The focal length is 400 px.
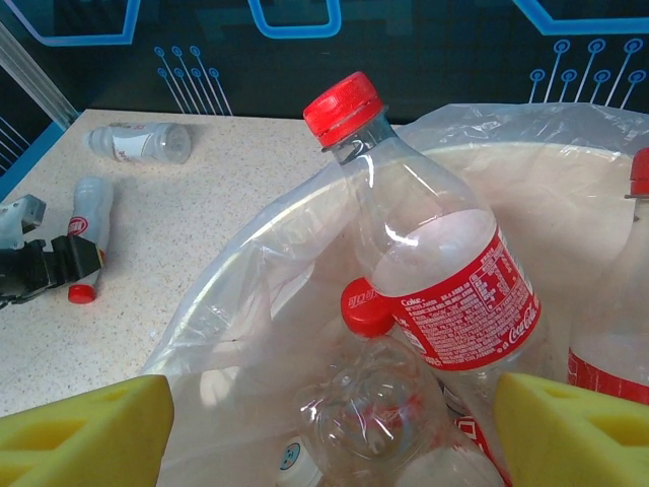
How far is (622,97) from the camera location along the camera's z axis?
1.651 ft

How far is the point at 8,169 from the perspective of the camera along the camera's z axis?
79.3 cm

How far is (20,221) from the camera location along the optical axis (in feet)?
1.613

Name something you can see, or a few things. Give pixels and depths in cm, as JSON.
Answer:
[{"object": "bag-lined bin", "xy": [569, 193], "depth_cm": 18.5}]

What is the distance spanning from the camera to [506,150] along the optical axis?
0.592ft

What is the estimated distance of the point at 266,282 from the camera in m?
0.187

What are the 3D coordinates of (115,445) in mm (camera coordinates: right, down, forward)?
(-38, 35, 70)

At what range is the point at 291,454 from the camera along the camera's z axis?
22.2 centimetres

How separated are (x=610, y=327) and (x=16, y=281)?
561mm

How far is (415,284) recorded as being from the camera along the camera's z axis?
0.165m

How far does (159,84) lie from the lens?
733 mm

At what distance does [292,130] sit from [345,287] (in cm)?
51.1

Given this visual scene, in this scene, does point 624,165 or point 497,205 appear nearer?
point 624,165

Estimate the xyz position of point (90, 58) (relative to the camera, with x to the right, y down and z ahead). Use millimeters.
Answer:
(-439, -353, 732)

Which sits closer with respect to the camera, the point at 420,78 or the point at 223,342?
the point at 223,342

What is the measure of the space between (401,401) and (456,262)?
0.073m

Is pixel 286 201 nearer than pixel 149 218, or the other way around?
pixel 286 201

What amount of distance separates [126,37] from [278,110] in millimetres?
281
